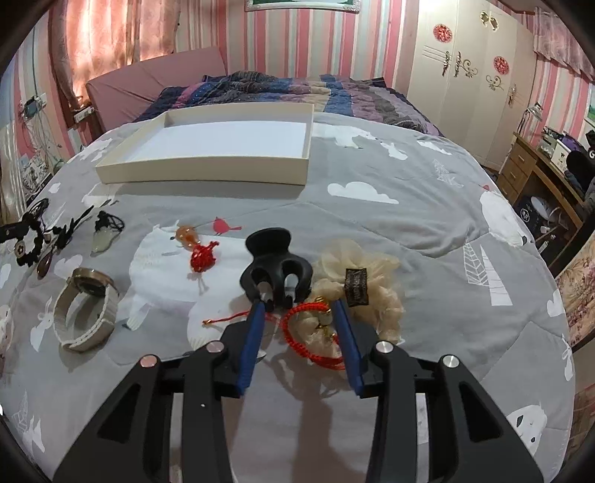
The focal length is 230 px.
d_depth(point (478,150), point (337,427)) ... 178.5 cm
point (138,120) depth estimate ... 117.7 cm
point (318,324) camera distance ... 13.3 cm
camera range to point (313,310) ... 13.5 cm
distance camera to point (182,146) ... 32.3 cm
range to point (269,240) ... 15.1 cm
